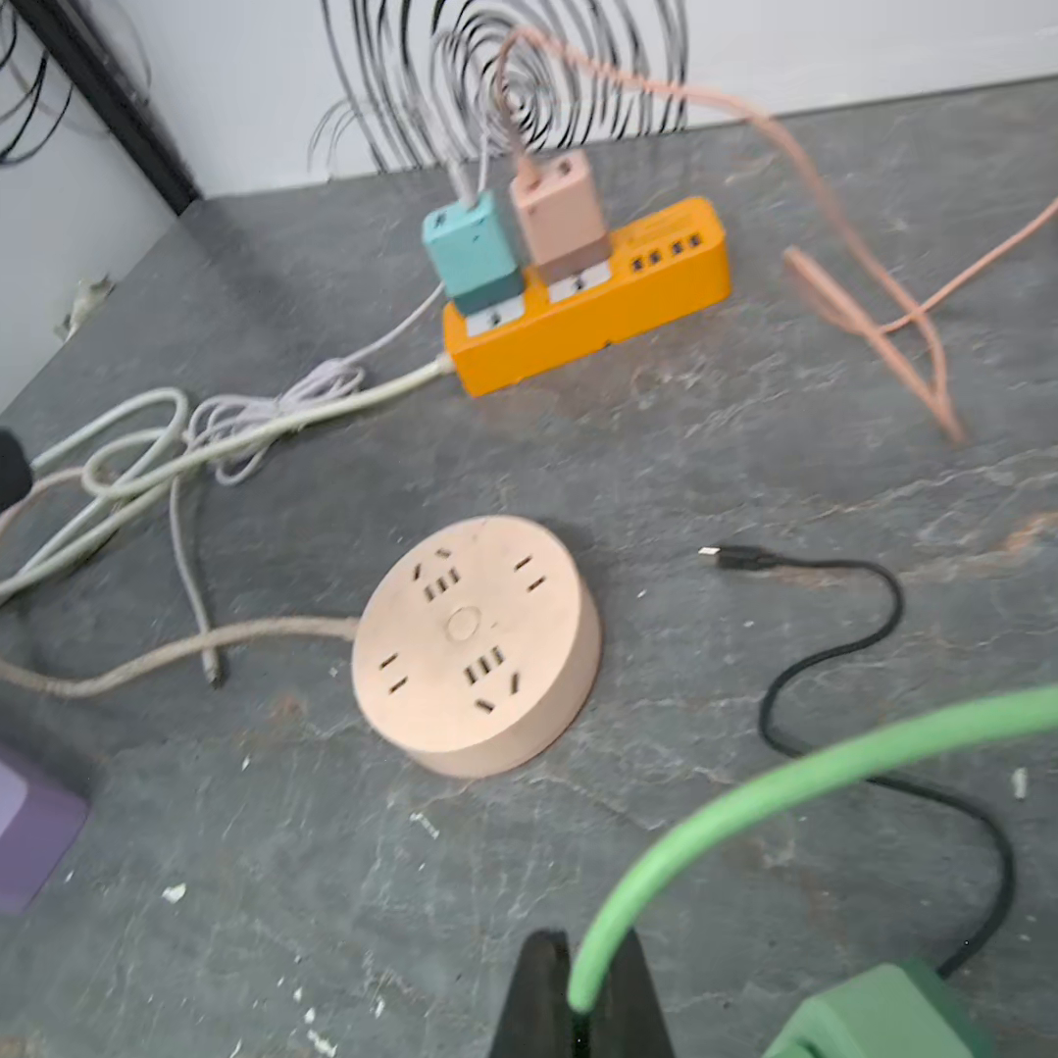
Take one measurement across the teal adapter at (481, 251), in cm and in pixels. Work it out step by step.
Physical size ≈ 4.1 cm
Opposite edges: (435, 269), (508, 241)
Size in pixels = √((508 - 435)² + (269 - 241)²) = 78 px
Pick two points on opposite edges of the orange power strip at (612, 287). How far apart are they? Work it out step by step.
Physical size ≈ 15.4 cm
Opposite edges: (451, 356), (724, 241)
Size in pixels = √((724 - 451)² + (356 - 241)²) = 296 px
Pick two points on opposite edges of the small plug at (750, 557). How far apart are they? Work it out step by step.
Physical size ≈ 3.1 cm
Opposite edges: (702, 557), (779, 557)
Size in pixels = 779 - 702 = 77 px
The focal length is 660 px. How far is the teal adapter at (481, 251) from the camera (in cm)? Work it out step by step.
Distance from the camera = focal length × physical size / size in pixels = 660 × 4.1 / 78 = 34.7 cm
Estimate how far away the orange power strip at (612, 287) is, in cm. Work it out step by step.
Distance from the camera = focal length × physical size / size in pixels = 660 × 15.4 / 296 = 34.3 cm
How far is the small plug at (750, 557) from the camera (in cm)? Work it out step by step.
Distance from the camera = focal length × physical size / size in pixels = 660 × 3.1 / 77 = 26.6 cm
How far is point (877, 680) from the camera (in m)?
0.232
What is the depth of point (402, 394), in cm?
40.7
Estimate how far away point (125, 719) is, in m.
0.338
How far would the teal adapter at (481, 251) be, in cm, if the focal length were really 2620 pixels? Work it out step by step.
Distance from the camera = focal length × physical size / size in pixels = 2620 × 4.1 / 78 = 137.7 cm
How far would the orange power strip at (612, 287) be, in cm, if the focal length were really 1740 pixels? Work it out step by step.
Distance from the camera = focal length × physical size / size in pixels = 1740 × 15.4 / 296 = 90.5 cm
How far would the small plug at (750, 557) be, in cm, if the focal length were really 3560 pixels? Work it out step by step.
Distance from the camera = focal length × physical size / size in pixels = 3560 × 3.1 / 77 = 143.3 cm
